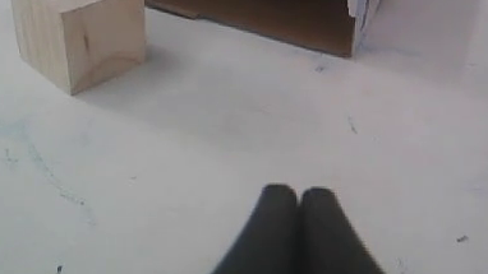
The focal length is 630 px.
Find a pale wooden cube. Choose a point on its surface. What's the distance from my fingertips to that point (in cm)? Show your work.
Where the fingertips would meet: at (295, 234), depth ≈ 12.0 cm
Pale wooden cube: at (77, 10), depth ≈ 38.7 cm
Forward = object depth − fingertip depth = 38.7 − 12.0 = 26.7 cm
Right of the fingertips ≈ -13.5 cm
Down from the fingertips ≈ -6.7 cm
Straight-line distance = √(forward² + right² + down²) = √(26.7² + (-13.5)² + (-6.7)²) = 30.7 cm
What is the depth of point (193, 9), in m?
0.518
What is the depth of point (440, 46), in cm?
51.5
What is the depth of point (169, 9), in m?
0.517
